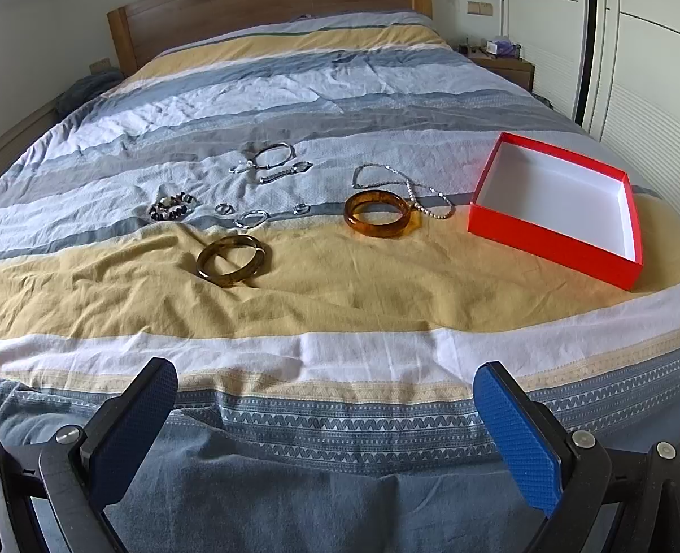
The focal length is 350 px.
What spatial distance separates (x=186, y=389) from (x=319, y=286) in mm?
150

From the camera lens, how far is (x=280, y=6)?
1.431m

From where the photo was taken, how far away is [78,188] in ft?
1.784

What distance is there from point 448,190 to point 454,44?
6.112 ft

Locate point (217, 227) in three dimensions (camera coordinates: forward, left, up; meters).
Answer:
(0.403, 0.149, 0.060)

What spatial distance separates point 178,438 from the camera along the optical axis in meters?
0.212

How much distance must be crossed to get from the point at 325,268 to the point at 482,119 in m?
0.474

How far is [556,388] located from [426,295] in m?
0.142

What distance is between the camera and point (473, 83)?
76.7 centimetres

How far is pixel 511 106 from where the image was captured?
0.633m

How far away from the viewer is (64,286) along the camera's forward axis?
13.35 inches

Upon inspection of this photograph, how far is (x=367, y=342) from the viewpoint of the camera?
10.95 inches

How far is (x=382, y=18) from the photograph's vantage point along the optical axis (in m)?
1.324

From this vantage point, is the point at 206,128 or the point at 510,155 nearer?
the point at 510,155

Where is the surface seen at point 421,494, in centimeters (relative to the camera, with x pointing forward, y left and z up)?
(18.9, -5.4, -14.0)

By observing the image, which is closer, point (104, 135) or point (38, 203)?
point (38, 203)

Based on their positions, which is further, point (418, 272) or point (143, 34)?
point (143, 34)

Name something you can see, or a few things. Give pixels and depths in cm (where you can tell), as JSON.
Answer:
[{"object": "amber bangle", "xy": [378, 213]}, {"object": "bed", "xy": [375, 346], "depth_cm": 27.5}, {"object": "red box", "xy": [553, 238], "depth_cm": 30.0}, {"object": "pearl strand", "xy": [423, 204]}, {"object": "olive bangle", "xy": [232, 264]}]
